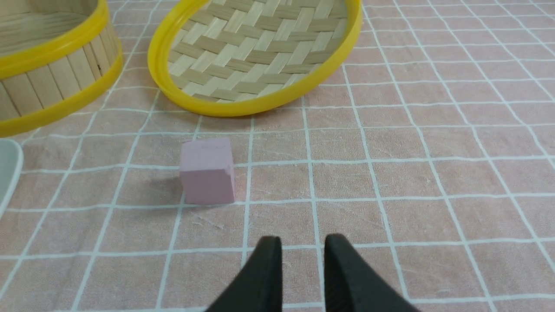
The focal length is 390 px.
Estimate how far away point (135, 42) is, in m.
0.484
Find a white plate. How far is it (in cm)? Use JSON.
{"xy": [10, 148], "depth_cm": 29.7}
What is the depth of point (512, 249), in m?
0.253
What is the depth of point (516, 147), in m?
0.326
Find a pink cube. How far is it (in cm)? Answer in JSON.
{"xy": [207, 173], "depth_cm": 26.5}
